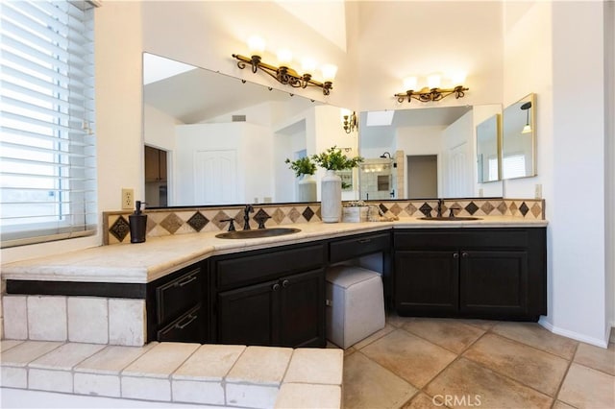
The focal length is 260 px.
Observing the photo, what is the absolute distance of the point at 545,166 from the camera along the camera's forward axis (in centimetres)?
198

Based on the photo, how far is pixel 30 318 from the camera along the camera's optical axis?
801 mm

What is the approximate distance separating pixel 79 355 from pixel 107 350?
60mm

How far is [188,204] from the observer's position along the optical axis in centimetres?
170

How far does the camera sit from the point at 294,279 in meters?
1.49

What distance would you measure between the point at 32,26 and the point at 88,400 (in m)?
1.39

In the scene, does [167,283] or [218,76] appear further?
[218,76]

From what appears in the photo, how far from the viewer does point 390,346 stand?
1.77 meters

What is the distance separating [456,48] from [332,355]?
9.89 feet

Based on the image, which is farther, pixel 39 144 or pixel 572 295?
pixel 572 295

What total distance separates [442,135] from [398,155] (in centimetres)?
48

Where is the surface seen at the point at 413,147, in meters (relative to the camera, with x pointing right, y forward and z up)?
(1.07, 2.61, 0.58)

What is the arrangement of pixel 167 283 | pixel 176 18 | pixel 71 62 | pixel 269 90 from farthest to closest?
1. pixel 269 90
2. pixel 176 18
3. pixel 71 62
4. pixel 167 283

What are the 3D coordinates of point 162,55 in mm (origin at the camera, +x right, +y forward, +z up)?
(-876, 1565, 905)

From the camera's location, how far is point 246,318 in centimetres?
132

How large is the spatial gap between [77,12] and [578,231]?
127 inches

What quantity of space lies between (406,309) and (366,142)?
1.58 metres

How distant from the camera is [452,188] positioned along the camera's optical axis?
8.43 feet

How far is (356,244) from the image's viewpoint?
5.93 ft

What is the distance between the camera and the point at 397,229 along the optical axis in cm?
207

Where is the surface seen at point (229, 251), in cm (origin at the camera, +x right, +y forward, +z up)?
(-38, 125, -23)

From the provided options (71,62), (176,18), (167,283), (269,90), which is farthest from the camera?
(269,90)
